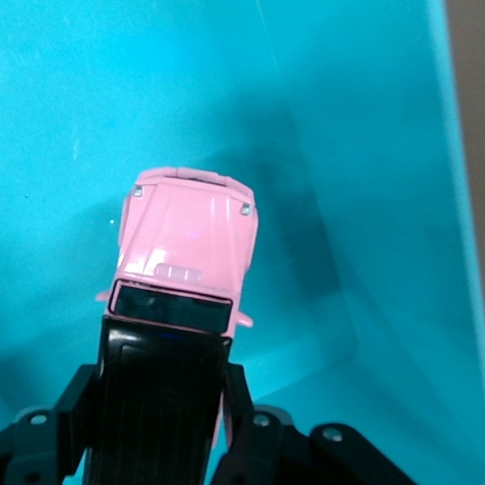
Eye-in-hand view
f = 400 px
Query: Pushing the turquoise bin seen at (318, 101) from its right side in the image, would it travel toward the edge or the middle of the photo?
Result: The middle
Query: To turn away from the turquoise bin seen at (318, 101), should the wrist camera pan right or left?
Result: Left
